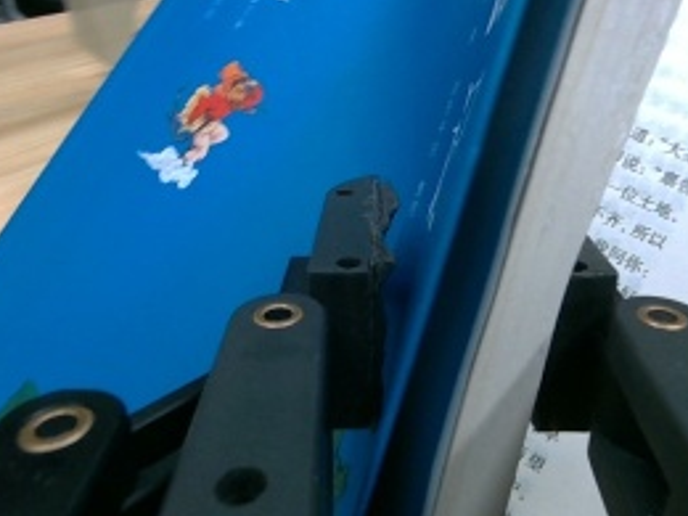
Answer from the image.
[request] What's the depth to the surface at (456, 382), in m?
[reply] 0.075 m
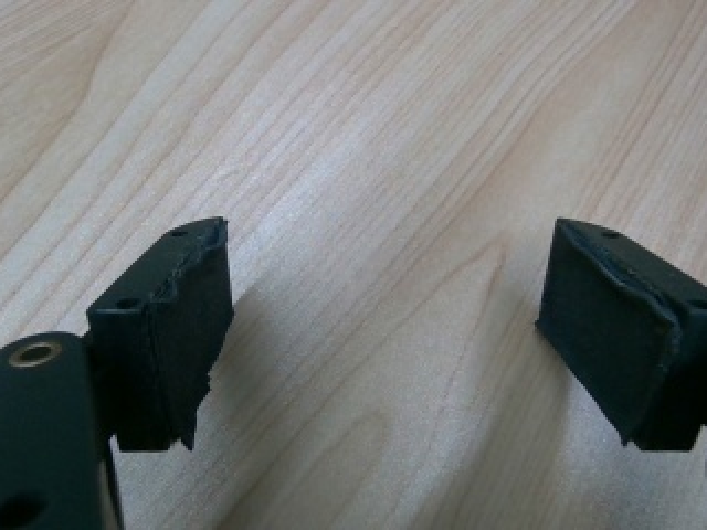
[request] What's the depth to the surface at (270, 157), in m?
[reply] 0.121 m
